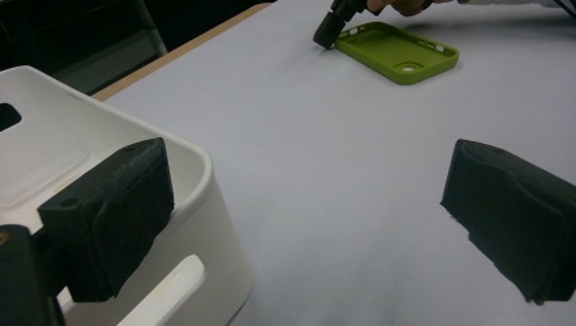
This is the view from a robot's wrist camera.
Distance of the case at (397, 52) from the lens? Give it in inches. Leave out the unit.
14.1
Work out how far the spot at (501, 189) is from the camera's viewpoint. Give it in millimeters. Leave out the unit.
70
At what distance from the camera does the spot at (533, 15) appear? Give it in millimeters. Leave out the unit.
376
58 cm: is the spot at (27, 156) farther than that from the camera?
No.
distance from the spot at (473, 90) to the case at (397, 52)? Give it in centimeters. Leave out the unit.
11.0
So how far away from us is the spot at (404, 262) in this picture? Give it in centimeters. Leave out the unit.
16.9
